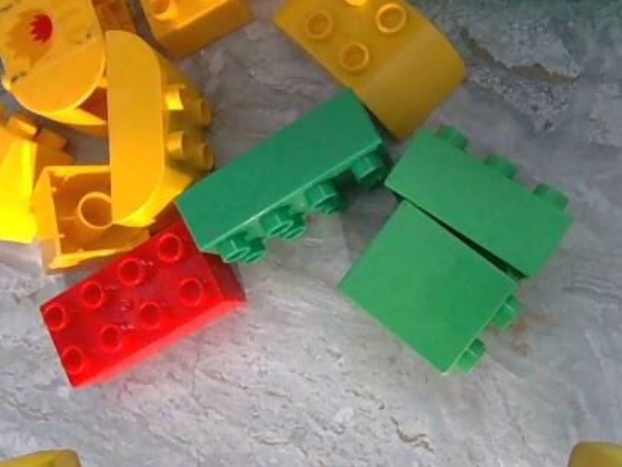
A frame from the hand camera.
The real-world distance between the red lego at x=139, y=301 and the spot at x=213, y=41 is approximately 98 mm.
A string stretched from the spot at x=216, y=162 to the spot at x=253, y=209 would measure 47 mm.
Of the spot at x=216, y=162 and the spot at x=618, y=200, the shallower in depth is the spot at x=618, y=200.
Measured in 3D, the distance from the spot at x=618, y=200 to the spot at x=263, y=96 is 122 mm.
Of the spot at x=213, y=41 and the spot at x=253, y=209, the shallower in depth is the spot at x=253, y=209.
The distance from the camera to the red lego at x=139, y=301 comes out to 198 mm.
